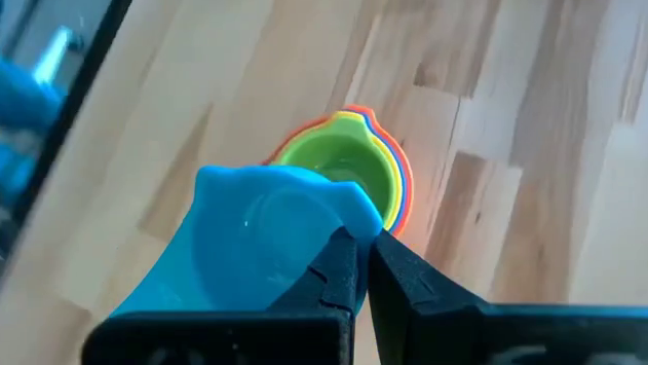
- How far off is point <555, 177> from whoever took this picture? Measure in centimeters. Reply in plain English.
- The distance from the camera to point <555, 177> is 21.4 centimetres.
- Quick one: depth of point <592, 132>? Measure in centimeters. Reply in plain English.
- Point <592, 132> appears at a camera distance of 21.5 centimetres.
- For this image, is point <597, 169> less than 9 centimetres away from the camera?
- No
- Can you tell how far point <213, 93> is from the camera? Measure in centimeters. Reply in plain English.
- The camera sees point <213, 93> at a depth of 27.7 centimetres.
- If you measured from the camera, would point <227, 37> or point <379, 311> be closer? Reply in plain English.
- Of point <227, 37> and point <379, 311>, the camera is closer to point <379, 311>.
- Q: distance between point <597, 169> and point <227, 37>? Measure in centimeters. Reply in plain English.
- From point <597, 169> to point <227, 37> it is 29.4 centimetres.
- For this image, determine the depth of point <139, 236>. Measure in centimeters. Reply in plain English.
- Relative to the camera, point <139, 236> sits at a depth of 26.4 centimetres.
